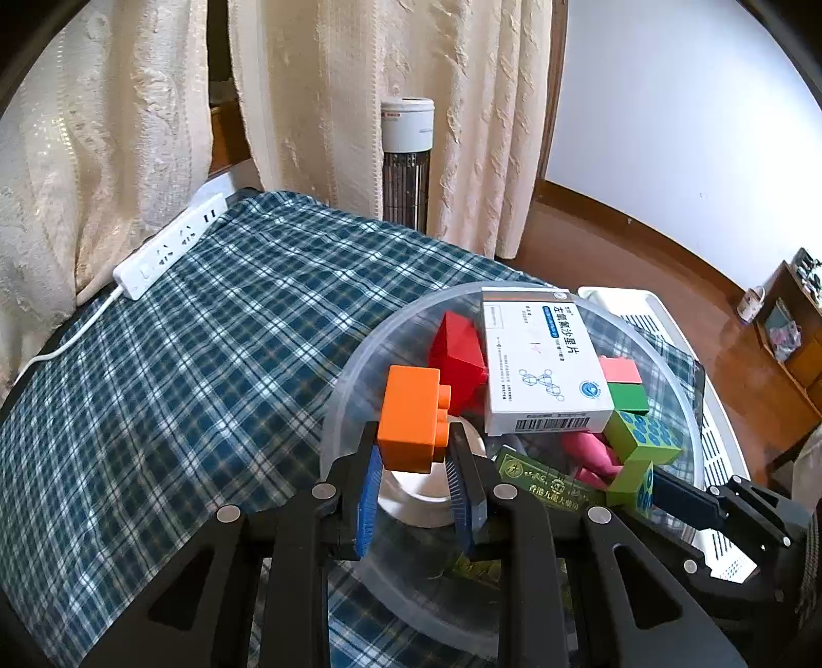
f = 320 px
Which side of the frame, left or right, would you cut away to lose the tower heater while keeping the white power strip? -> Right
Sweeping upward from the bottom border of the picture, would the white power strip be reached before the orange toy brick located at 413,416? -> No
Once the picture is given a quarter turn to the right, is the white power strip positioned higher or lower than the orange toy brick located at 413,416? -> Higher
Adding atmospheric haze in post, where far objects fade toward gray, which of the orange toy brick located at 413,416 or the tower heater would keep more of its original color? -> The orange toy brick
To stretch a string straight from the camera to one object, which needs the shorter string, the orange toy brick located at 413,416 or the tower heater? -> The orange toy brick
